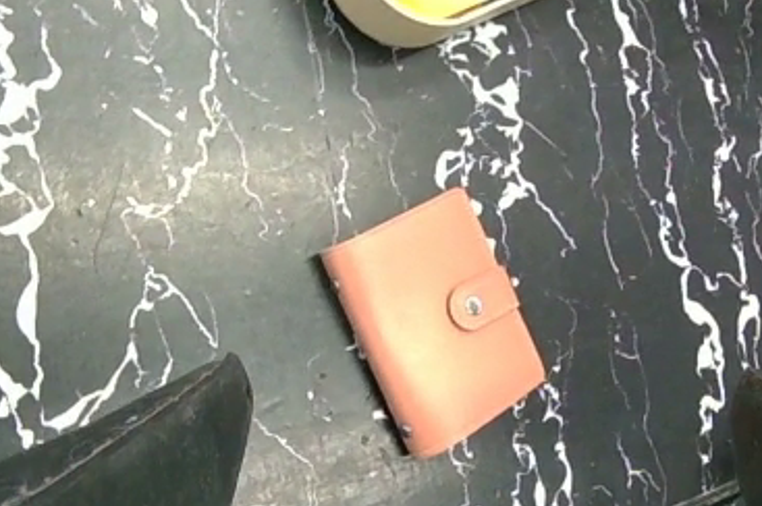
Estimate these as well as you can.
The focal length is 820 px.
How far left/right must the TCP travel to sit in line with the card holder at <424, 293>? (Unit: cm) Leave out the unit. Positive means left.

3.1

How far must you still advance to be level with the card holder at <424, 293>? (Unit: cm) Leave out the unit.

15.1

